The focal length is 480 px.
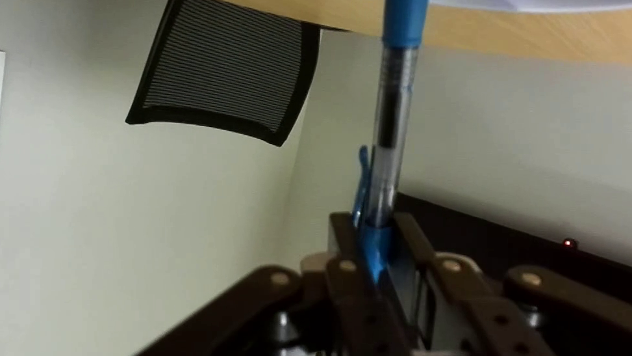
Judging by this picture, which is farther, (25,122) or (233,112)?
(25,122)

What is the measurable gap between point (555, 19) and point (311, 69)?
0.88m

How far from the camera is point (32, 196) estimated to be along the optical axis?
1.39m

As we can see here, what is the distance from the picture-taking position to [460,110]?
1.52 meters

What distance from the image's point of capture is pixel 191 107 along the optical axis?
1.08 m

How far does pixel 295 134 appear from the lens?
2.08m

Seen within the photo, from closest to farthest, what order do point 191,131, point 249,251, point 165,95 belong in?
point 165,95
point 191,131
point 249,251

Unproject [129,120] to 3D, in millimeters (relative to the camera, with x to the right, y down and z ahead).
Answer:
(-390, -121, 975)

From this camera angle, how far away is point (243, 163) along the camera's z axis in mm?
1930

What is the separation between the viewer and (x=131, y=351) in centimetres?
177.9

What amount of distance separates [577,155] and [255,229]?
1.25 m

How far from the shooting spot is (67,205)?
4.839ft

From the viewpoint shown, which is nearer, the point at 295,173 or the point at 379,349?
the point at 379,349

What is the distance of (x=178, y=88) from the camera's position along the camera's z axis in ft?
3.37

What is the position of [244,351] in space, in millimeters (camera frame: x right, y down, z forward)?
(-15, 37, 100)

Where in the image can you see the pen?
(408,5)

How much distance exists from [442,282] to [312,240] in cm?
192.1

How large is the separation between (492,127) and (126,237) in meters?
1.26
